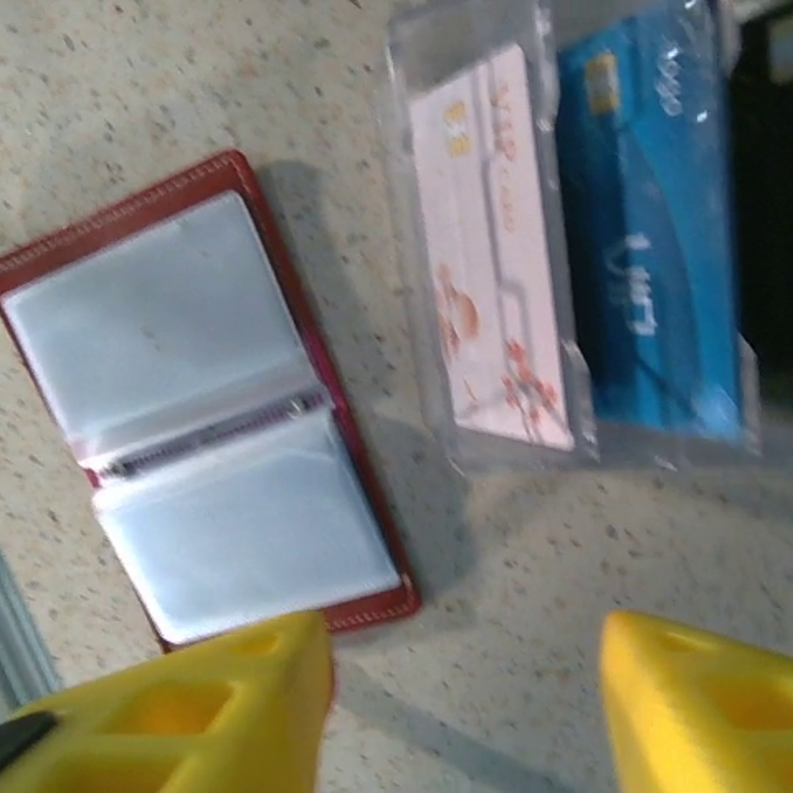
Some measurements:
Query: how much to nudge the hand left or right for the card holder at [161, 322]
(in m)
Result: left 0.095
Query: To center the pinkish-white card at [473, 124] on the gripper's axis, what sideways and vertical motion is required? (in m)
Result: right 0.002, up 0.064
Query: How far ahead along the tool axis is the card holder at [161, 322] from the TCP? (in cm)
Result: 12.5
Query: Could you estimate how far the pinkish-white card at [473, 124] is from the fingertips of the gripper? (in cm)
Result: 11.3
